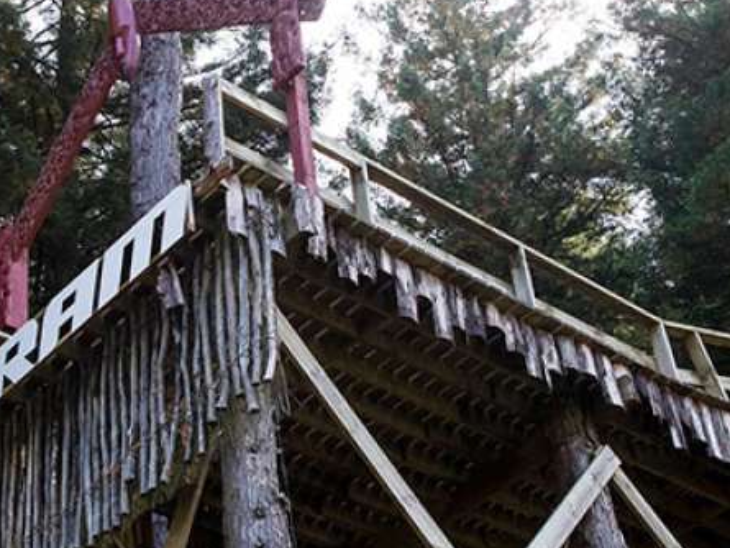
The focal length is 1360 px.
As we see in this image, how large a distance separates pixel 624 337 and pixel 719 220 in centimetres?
209

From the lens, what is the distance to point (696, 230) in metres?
18.5

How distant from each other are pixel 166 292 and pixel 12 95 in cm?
899

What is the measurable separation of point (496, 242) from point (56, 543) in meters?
3.64

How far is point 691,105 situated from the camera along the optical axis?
66.4 ft

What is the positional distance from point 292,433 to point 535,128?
10.5 m

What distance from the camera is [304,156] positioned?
27.0ft

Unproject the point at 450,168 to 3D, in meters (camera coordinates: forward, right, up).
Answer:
(20.40, 1.24, 1.57)

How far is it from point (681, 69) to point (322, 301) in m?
14.1

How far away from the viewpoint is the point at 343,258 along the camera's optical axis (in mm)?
8243

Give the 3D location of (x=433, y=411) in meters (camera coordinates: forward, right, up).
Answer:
(10.25, 0.51, -1.03)

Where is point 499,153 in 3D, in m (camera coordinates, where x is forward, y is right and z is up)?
(19.29, 1.86, 1.69)

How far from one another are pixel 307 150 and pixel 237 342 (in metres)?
1.31

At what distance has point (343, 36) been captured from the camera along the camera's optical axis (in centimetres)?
1983

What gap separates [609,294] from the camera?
10107 mm

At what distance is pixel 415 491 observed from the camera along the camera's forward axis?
1114cm

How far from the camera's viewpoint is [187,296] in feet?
27.5

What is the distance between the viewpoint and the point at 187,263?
8.46 m
